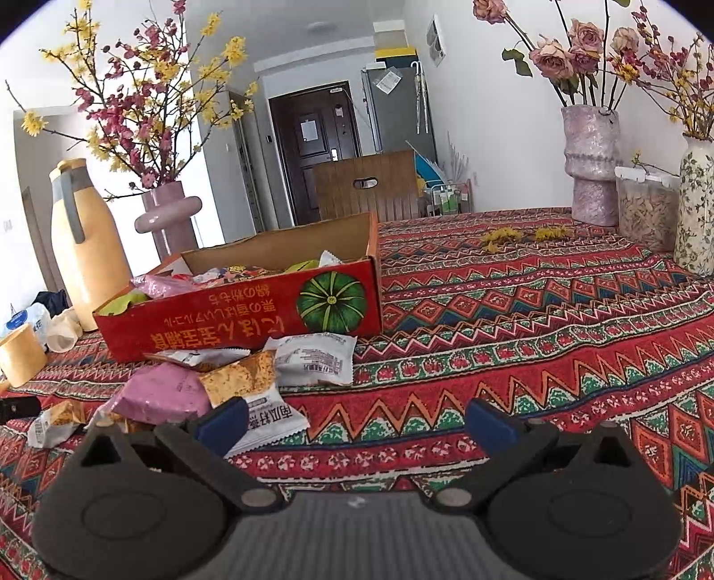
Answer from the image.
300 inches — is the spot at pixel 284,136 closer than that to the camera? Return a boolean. true
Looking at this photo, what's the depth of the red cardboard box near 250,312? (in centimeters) 27.5
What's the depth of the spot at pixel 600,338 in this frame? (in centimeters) 21.5
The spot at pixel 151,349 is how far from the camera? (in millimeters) 303
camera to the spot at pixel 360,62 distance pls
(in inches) 134.9
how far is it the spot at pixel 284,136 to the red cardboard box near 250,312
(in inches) 187.5
